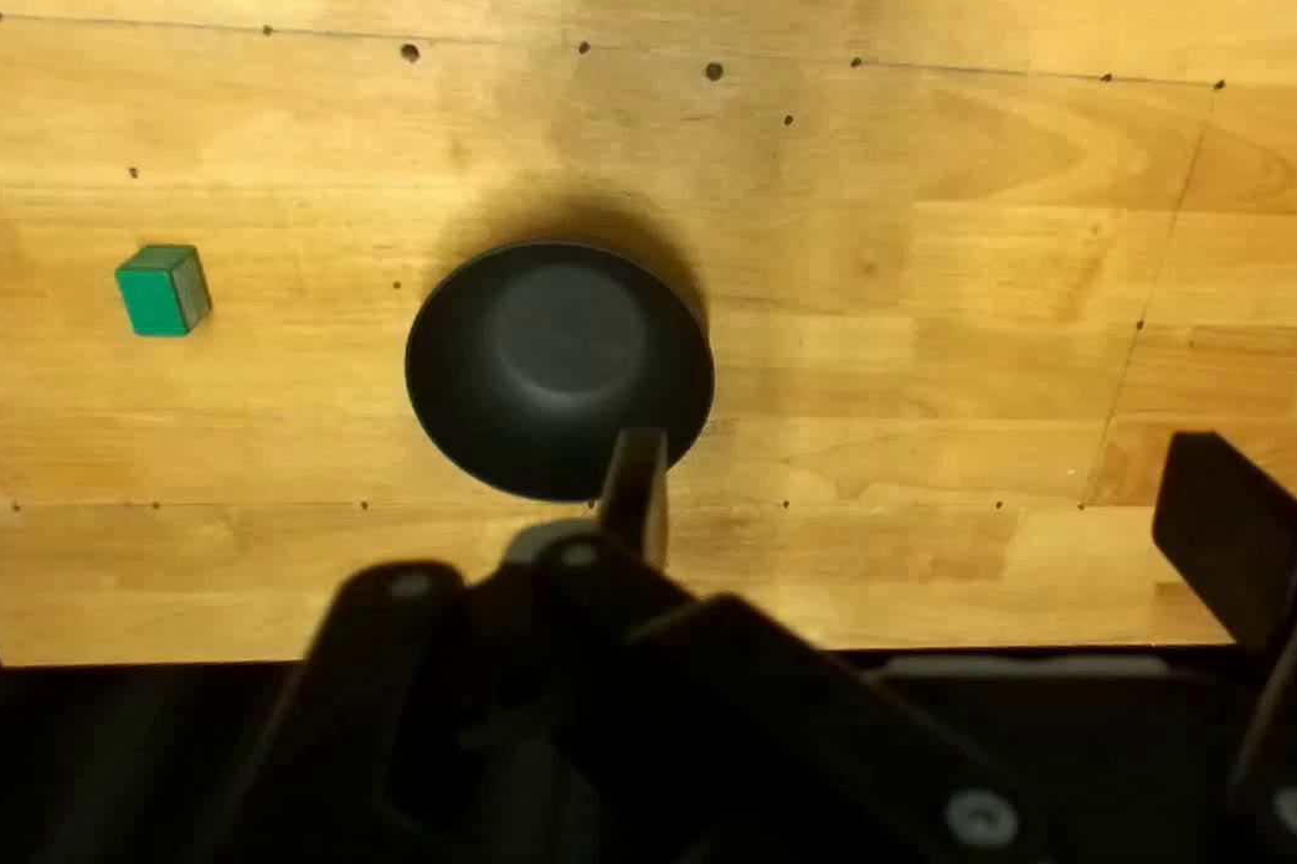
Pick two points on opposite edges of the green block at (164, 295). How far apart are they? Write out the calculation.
Physical size ≈ 4.7 cm
Opposite edges: (151, 245), (175, 336)
Size in pixels = √((175 - 151)² + (336 - 245)²) = 94 px
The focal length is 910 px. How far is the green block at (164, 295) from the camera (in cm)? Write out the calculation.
Depth = focal length · physical size / size in pixels = 910 · 4.7 / 94 = 45.5 cm
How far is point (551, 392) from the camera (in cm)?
52.4
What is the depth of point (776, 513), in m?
0.594
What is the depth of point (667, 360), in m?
0.504
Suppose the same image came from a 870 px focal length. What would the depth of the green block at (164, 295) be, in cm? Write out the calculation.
Depth = focal length · physical size / size in pixels = 870 · 4.7 / 94 = 43.5 cm
